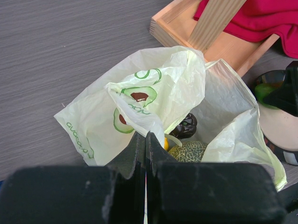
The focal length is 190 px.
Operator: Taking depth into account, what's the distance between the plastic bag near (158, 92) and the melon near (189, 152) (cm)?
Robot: around 13.3 cm
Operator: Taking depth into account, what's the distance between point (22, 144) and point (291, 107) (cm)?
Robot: around 51.9 cm
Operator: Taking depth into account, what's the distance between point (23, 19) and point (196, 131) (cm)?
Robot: around 48.6 cm
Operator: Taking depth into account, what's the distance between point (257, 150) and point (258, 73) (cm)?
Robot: around 25.2 cm
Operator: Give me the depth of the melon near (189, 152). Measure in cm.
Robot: around 28.6 cm
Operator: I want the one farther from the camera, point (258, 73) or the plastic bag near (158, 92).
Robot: point (258, 73)
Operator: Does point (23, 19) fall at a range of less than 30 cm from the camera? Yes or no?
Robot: no
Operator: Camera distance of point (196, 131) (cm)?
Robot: around 40.5 cm
